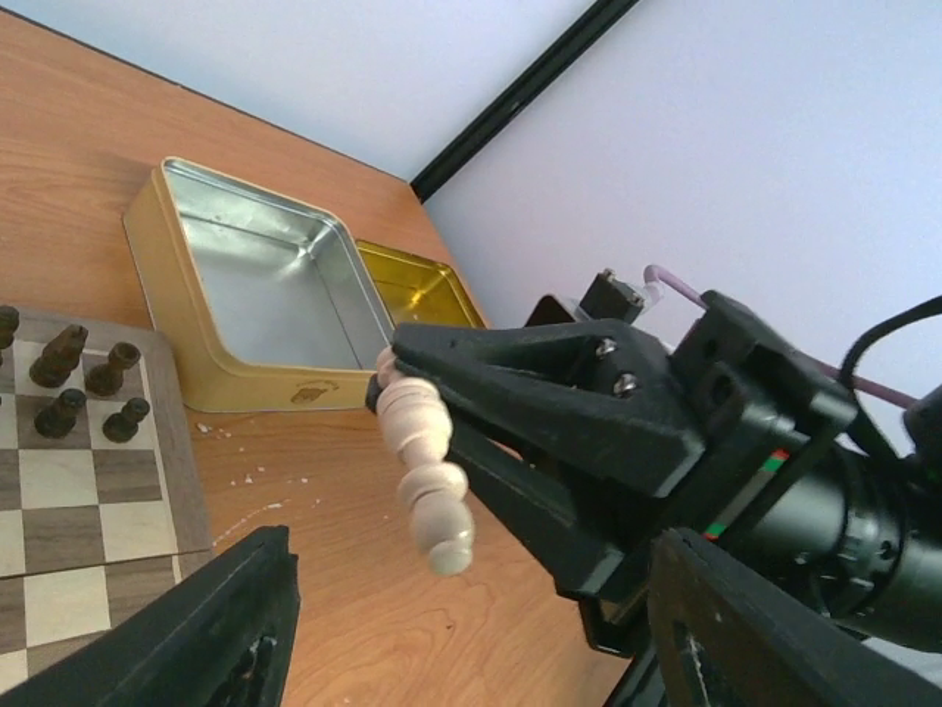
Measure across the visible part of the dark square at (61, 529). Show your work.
Physical size ~ 2.7 cm
Opposite edges: (60, 508), (65, 568)
Size in the image = sqrt((65 - 60)**2 + (568 - 508)**2) = 60 px
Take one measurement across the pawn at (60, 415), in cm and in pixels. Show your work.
Physical size ~ 2.9 cm
Opposite edges: (41, 435), (83, 393)
Size in the image = sqrt((83 - 41)**2 + (435 - 393)**2) = 59 px
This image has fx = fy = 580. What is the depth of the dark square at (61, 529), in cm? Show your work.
Depth = focal length * physical size / size in the image = 580 * 2.7 / 60 = 26.1 cm
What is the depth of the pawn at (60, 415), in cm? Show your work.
Depth = focal length * physical size / size in the image = 580 * 2.9 / 59 = 28.5 cm
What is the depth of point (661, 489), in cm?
13.9
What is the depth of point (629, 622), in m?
0.167
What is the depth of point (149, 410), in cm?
32.2
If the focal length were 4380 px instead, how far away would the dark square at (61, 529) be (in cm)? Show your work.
Depth = focal length * physical size / size in the image = 4380 * 2.7 / 60 = 197.1 cm
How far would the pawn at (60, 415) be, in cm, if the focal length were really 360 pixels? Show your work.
Depth = focal length * physical size / size in the image = 360 * 2.9 / 59 = 17.7 cm
